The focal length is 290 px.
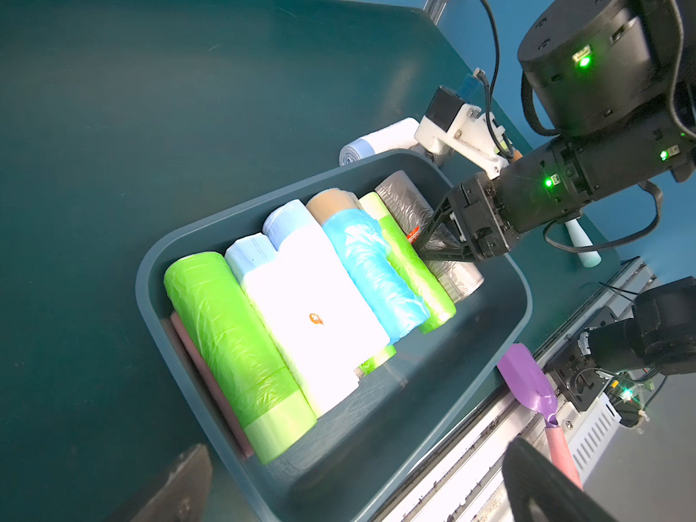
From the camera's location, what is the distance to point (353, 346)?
232mm

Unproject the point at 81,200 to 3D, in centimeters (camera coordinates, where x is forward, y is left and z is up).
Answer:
(29.2, 25.7, 5.4)

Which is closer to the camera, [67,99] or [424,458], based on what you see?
[424,458]

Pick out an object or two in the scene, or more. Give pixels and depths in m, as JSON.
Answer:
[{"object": "storage box", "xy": [145, 289], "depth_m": 0.210}]

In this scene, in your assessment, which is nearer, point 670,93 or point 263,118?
point 670,93

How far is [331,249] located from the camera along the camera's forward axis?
261 mm

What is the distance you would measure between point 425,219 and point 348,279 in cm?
12.5

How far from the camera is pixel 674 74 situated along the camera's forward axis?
148mm

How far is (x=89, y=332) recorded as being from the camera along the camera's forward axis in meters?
0.248

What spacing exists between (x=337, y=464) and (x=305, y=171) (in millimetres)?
320

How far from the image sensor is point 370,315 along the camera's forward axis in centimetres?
24.5

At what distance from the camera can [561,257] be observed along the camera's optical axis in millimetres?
512

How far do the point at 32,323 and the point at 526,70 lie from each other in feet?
1.331

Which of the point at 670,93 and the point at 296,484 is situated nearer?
the point at 670,93

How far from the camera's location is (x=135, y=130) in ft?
1.126

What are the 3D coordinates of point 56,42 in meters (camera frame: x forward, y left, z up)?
(0.360, 0.333, 0.233)

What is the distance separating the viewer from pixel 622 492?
0.343 m

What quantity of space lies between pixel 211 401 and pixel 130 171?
253 millimetres
